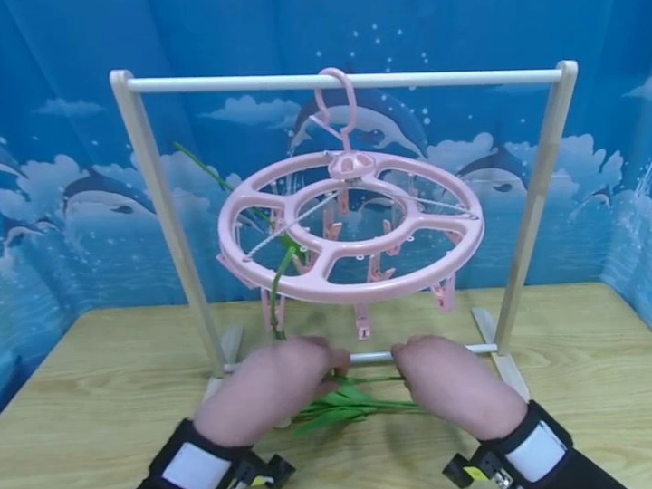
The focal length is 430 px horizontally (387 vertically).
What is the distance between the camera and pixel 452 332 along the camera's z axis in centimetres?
72.2

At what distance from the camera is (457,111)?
0.574 metres

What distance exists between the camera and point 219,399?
1.285ft

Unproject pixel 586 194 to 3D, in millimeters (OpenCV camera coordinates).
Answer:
(422, -90, 659)

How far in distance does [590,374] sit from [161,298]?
731 mm

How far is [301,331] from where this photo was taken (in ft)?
2.390

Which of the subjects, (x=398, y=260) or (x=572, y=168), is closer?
(x=572, y=168)

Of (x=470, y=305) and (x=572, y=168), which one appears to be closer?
(x=572, y=168)

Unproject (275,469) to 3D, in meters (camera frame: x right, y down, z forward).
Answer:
(-0.046, 0.231, 0.397)

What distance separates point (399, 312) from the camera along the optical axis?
76.0 centimetres

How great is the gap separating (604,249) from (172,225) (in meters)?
0.725

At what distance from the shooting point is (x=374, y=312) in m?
0.758

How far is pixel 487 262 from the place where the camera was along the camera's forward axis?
768 millimetres

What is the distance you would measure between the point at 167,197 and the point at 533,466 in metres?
0.453

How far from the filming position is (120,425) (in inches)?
23.49

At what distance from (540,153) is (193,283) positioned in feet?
1.463

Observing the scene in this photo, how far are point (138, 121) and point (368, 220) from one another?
0.359 m

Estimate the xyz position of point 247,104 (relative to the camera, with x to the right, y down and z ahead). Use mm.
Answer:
(-100, -202, 581)

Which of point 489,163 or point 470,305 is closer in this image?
point 489,163

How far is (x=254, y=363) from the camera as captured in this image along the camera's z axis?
0.421 meters

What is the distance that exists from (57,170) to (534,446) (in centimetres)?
69.6
